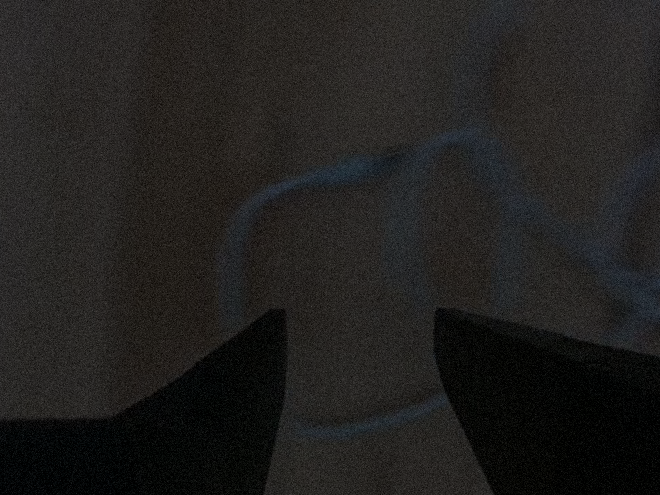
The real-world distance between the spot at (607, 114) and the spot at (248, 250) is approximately 5.1 in.
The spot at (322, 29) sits 5.9 in from the camera.
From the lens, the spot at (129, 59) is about 5.9 in away.
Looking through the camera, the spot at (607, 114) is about 6.0 in away.
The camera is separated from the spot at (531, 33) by 5.9 in.
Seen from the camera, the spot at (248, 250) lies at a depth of 6.0 in.
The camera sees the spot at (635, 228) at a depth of 6.0 in.
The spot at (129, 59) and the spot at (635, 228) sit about 7.1 in from each other.
